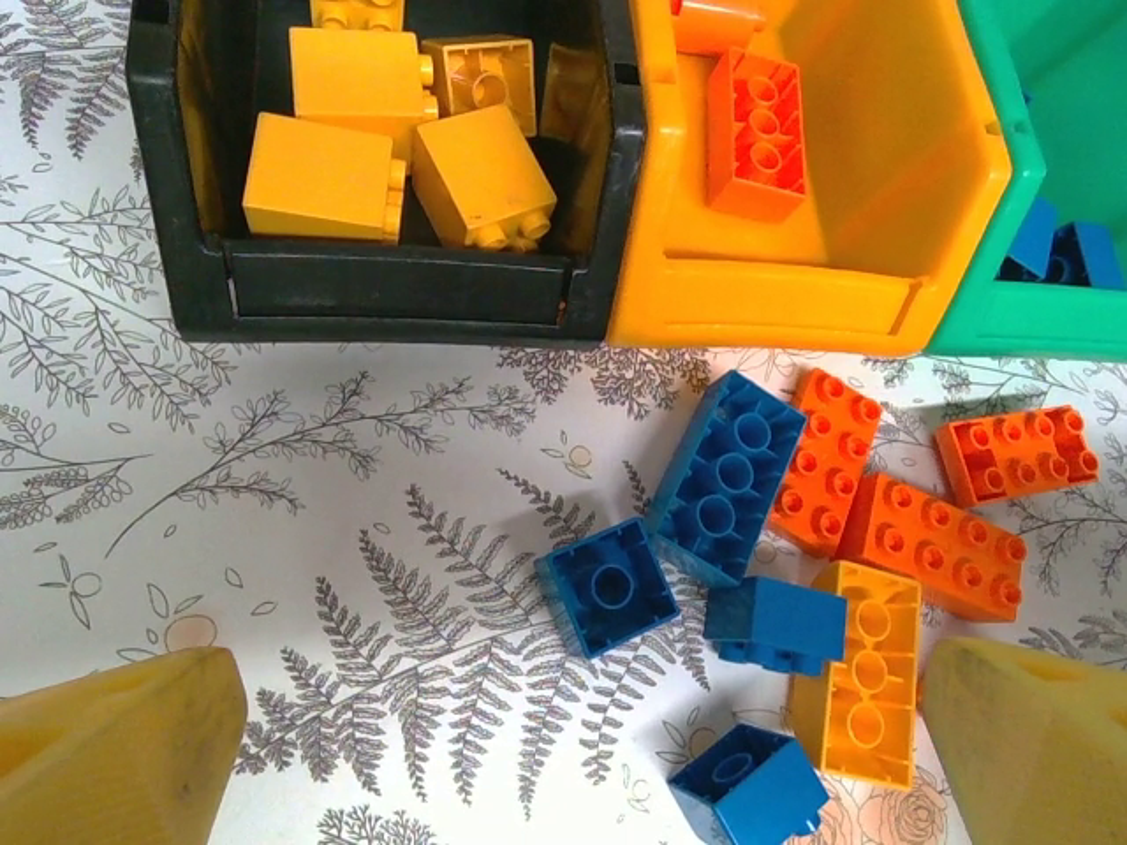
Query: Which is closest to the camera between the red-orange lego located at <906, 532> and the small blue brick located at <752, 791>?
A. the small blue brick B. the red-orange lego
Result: A. the small blue brick
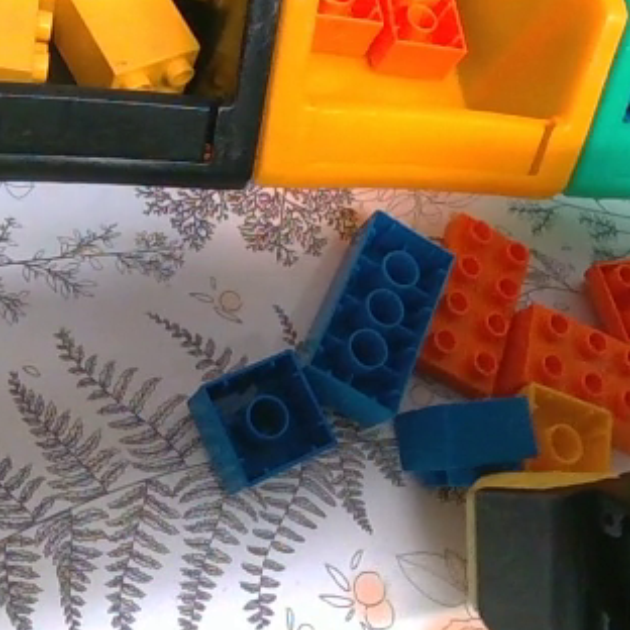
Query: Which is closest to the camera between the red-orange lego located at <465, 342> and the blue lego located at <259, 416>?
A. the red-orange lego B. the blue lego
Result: B. the blue lego
